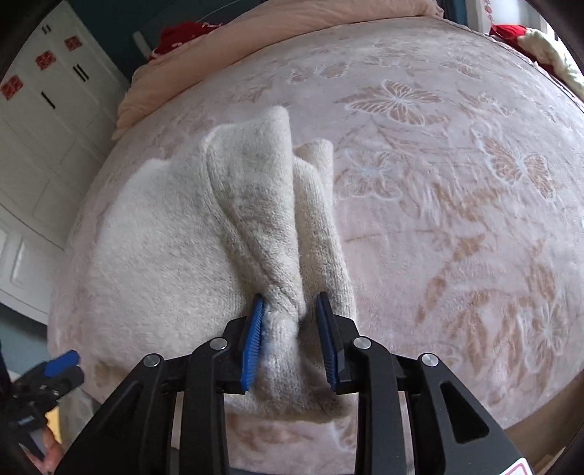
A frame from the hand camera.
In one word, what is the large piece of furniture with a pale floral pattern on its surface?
Bed
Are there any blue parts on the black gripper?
Yes
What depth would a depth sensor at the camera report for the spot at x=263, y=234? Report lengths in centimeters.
approx. 13.0 cm
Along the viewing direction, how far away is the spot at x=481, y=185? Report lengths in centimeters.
approx. 13.4 cm
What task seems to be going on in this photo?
Folding cloth
